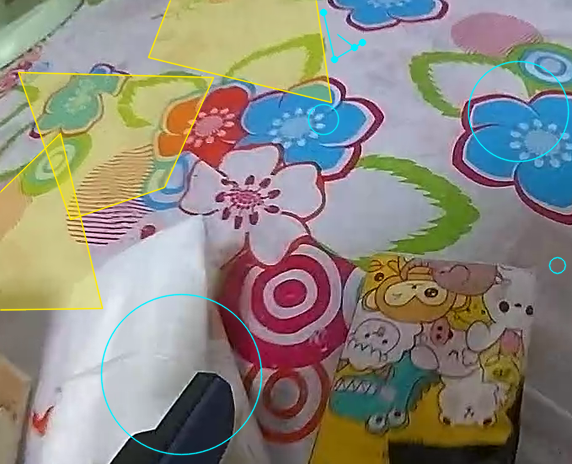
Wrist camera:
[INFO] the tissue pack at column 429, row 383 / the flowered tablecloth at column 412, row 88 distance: 165 millimetres.
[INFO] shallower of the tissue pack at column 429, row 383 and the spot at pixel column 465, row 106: The tissue pack at column 429, row 383.
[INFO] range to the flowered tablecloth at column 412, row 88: 244 millimetres.
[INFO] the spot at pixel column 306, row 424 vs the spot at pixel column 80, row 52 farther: The spot at pixel column 80, row 52.
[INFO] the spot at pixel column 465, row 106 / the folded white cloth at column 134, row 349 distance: 180 millimetres.
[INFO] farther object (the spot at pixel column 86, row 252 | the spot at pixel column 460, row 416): The spot at pixel column 86, row 252.
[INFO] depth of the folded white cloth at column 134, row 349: 136 millimetres.
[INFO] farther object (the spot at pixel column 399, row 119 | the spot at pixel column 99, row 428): The spot at pixel column 399, row 119.
